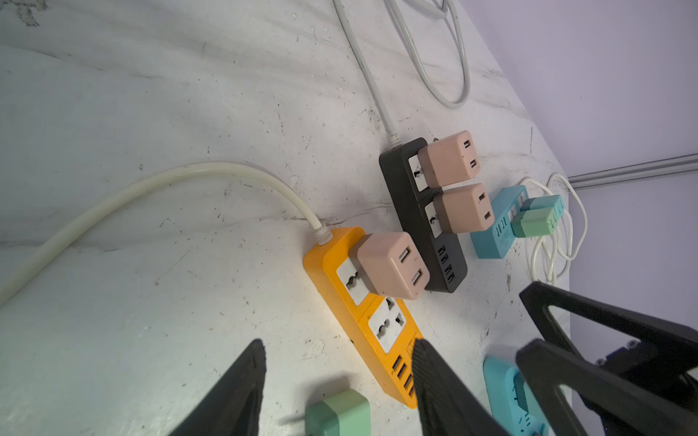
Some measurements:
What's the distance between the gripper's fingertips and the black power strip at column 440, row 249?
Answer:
That's about 20.2 cm.
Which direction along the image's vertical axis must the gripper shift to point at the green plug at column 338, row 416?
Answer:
The answer is down.
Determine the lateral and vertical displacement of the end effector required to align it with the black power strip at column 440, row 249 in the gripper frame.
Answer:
To center the black power strip at column 440, row 249 on the tool axis, the gripper moves 10.8 cm right and 6.3 cm down.
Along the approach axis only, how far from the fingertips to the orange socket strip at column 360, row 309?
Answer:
7.8 cm in the pointing direction.
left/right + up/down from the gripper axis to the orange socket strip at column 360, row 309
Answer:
It's 1.5 cm right and 6.0 cm down in the gripper's frame.
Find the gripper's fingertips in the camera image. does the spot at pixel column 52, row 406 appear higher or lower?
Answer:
The spot at pixel column 52, row 406 is lower in the camera image.
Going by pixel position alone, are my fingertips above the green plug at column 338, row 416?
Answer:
Yes.
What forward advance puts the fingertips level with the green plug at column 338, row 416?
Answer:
3.6 cm ahead.
